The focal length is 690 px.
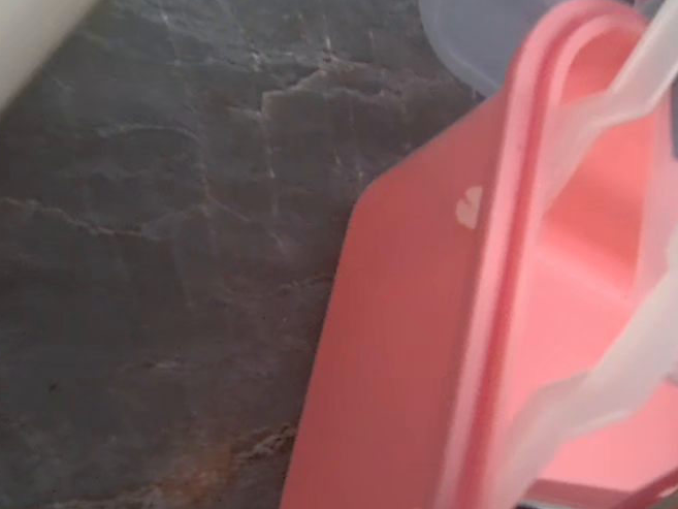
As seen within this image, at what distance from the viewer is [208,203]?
0.147 m

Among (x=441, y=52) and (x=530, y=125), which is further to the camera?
(x=441, y=52)

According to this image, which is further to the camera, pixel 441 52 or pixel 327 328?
pixel 441 52

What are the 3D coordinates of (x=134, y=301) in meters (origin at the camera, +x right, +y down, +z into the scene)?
(-0.037, 0.009, 0.137)

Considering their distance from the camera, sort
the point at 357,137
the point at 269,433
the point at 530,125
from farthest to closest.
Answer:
the point at 357,137 → the point at 269,433 → the point at 530,125

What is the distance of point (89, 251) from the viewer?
5.35 inches

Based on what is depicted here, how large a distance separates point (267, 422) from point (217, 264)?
3.2 centimetres

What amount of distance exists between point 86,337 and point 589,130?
93mm

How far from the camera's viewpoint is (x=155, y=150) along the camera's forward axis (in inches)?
5.69

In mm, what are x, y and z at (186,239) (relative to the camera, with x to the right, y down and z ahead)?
(-29, -2, 144)

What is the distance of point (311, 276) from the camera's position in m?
0.155

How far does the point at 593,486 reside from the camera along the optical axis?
18.0cm

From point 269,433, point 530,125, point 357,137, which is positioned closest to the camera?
point 530,125

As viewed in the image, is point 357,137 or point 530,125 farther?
point 357,137

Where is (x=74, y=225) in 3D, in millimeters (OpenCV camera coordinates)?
(-46, -4, 136)

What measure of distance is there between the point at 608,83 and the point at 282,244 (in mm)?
73

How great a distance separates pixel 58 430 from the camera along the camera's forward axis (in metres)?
0.128

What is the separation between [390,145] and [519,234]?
8.1cm

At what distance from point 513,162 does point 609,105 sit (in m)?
0.018

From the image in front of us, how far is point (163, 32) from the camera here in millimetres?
150

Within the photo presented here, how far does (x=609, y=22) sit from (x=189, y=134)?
0.083 metres

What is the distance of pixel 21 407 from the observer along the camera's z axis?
0.126 m

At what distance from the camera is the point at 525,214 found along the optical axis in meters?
0.093
